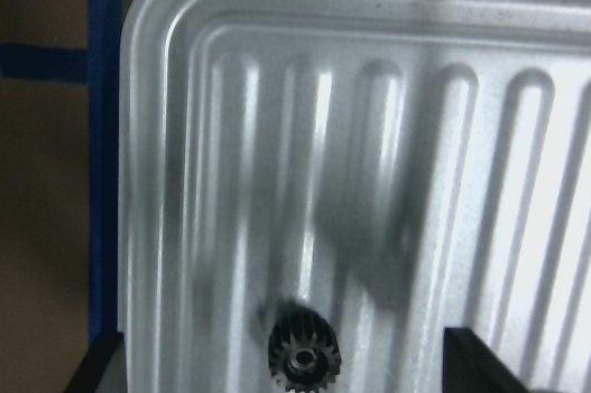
Give me the side offset to the small black toothed bearing gear seen at (303, 351), measured from the fingertips. Use a full sentence.
The off-center distance of the small black toothed bearing gear seen at (303, 351) from the gripper centerline is 0.6 cm right.

What's the camera's distance to the small black toothed bearing gear seen at (303, 351)? Use a full sentence.
Along the camera's viewing axis, the small black toothed bearing gear seen at (303, 351) is 15.6 cm out.

